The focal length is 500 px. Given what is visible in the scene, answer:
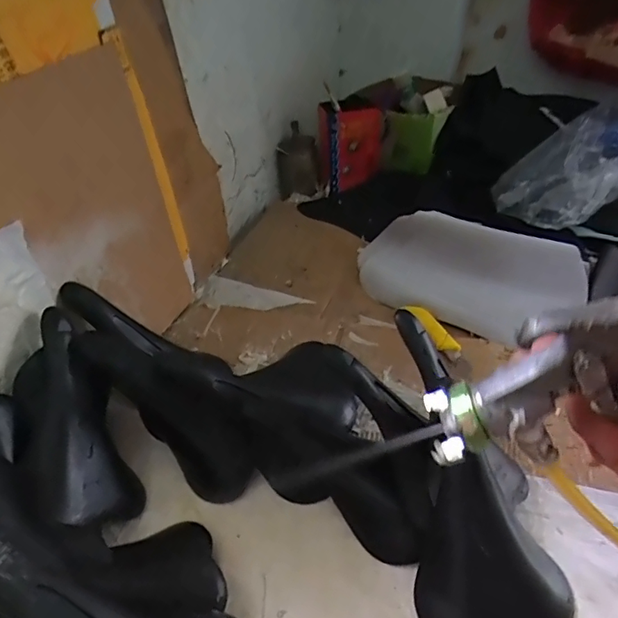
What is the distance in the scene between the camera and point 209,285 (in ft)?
3.02

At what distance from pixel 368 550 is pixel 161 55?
0.69 metres

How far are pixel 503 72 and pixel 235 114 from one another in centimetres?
58.1

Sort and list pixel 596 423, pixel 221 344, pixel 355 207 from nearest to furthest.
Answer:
1. pixel 596 423
2. pixel 221 344
3. pixel 355 207

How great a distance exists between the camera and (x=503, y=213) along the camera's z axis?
98.3 centimetres

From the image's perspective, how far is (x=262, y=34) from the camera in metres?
1.33

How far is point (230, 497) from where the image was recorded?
0.61 meters

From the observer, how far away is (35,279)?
0.58 meters

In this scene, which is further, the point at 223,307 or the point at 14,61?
the point at 223,307

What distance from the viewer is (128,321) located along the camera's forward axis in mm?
656

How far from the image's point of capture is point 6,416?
0.55 metres

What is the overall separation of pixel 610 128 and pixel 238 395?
0.99m

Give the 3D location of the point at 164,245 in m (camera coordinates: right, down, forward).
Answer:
(-0.224, -0.098, 0.779)

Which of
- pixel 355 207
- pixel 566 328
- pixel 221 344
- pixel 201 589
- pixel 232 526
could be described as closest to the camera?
pixel 566 328

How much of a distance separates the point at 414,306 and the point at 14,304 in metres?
0.56

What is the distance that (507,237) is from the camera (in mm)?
863

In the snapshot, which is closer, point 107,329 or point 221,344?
point 107,329

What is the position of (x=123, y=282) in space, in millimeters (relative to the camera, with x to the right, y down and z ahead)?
(-262, -37, 709)

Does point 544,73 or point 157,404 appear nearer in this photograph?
point 157,404

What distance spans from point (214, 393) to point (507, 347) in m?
0.45

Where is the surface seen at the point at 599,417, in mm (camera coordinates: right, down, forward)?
(131, 49, 227)

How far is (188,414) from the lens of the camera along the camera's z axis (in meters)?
0.60

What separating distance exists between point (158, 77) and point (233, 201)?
0.35 m
